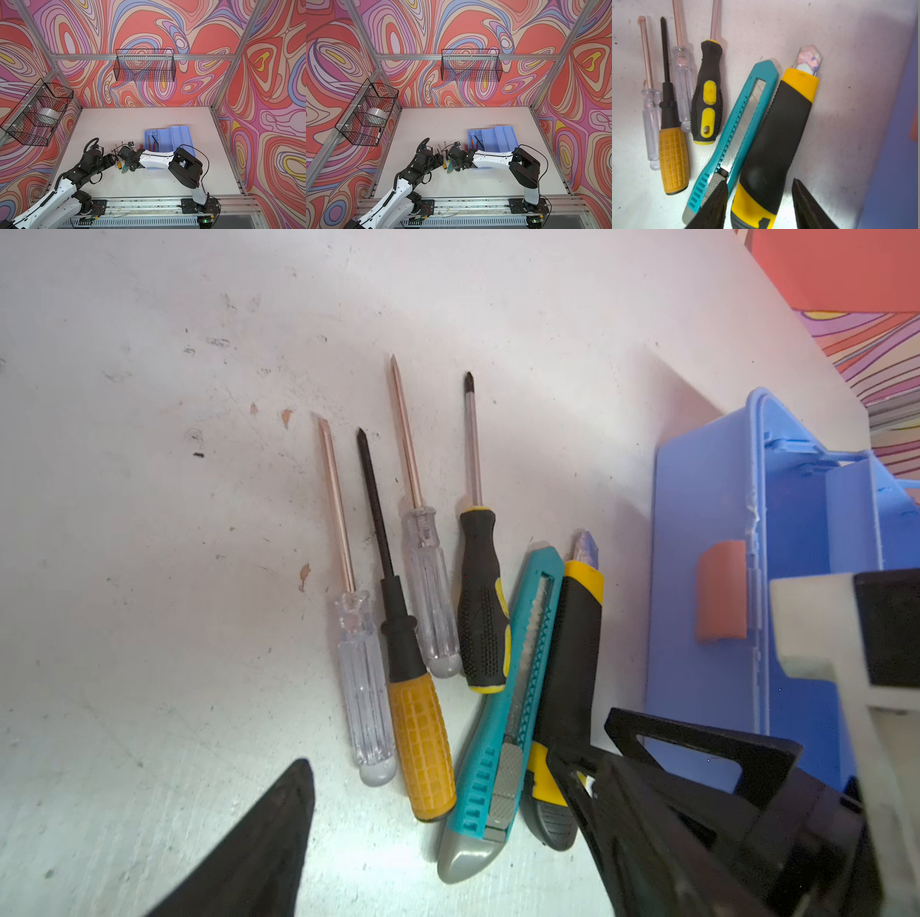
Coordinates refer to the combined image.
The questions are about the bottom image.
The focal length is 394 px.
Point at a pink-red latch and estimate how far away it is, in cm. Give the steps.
Location: (720, 593)
Edges: (721, 541), (721, 638)
Size in the image = 638 - 541 = 97 px
Real size: about 4.8 cm
Depth = focal length * real size / size in the image = 394 * 4.8 / 97 = 19.5 cm
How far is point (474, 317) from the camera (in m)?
0.23
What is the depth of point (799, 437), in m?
0.28
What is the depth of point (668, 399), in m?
0.33
